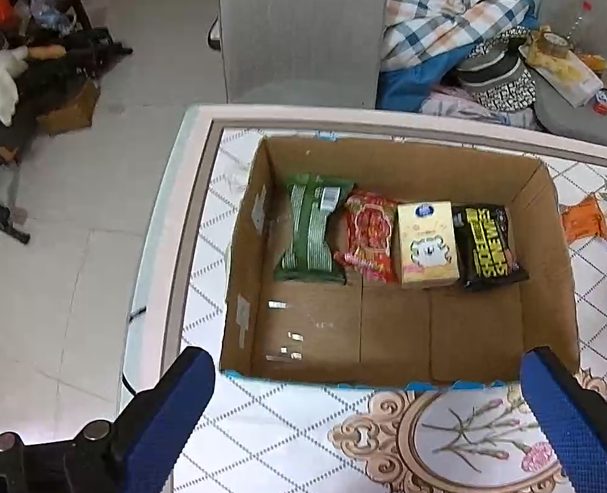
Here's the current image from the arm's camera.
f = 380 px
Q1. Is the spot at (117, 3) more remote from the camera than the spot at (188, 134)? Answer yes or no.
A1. yes

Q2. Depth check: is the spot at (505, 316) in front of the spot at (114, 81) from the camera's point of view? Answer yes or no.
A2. yes

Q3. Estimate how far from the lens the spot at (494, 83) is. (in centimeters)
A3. 93.9 centimetres

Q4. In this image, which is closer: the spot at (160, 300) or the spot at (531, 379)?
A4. the spot at (531, 379)

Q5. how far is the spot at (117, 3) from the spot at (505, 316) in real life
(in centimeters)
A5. 279.8 centimetres

